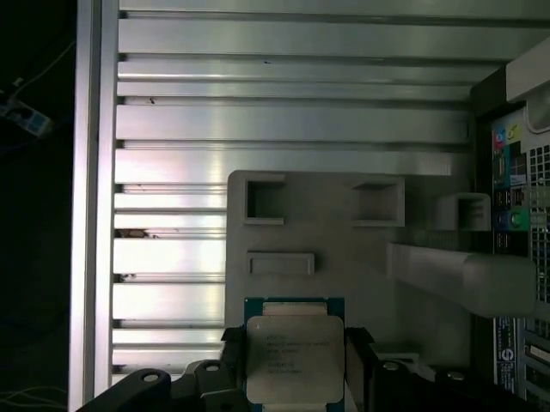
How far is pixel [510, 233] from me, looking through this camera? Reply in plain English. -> The camera is 27.0 centimeters from pixel [510, 233].
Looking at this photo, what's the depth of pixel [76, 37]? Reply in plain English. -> Pixel [76, 37] sits about 30.3 centimeters away.
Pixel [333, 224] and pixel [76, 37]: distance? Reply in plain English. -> I get 28.6 centimeters.
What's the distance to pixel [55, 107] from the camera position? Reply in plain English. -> 110.4 centimeters, roughly.
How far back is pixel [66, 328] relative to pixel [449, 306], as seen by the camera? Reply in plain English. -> 78.7 centimeters, approximately.
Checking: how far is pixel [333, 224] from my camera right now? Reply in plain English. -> I'd say 29.8 centimeters.
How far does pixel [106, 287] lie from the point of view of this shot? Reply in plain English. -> Roughly 29.6 centimeters from the viewpoint.
